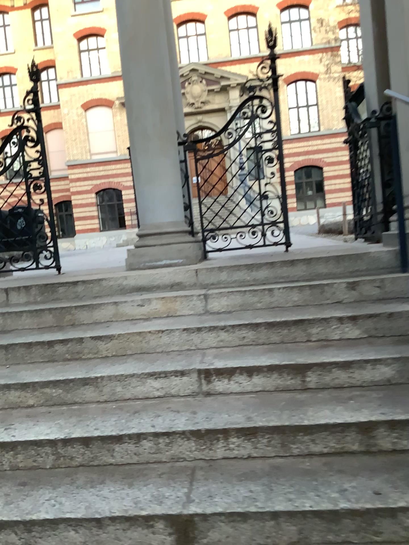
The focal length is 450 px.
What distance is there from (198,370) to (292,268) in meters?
1.14

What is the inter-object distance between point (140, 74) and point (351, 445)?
10.0 feet

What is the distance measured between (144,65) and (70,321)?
209 cm

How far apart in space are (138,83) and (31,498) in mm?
3012

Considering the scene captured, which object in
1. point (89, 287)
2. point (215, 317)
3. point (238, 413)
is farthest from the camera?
point (89, 287)

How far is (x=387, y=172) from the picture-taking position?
3.97m

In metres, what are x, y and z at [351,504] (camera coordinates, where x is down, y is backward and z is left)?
(0.78, -1.48, -0.48)

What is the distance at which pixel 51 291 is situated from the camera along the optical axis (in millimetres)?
3246

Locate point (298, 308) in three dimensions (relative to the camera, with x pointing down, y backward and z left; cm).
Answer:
(24, -259, -54)

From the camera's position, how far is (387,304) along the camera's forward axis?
2553 millimetres

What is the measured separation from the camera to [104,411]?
206 centimetres

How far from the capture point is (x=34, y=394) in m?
2.24

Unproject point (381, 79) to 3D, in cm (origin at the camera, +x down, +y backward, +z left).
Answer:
(-156, -375, -147)

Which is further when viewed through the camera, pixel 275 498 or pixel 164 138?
pixel 164 138

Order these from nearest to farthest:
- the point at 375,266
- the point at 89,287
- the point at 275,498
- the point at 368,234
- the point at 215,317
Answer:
the point at 275,498 < the point at 215,317 < the point at 375,266 < the point at 89,287 < the point at 368,234

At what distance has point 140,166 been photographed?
141 inches

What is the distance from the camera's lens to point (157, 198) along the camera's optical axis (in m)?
3.63

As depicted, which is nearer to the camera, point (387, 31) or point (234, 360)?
point (234, 360)

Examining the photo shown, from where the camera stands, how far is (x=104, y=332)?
8.53ft

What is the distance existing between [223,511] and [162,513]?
0.21 meters

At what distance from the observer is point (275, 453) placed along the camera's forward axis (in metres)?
1.78

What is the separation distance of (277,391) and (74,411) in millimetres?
937
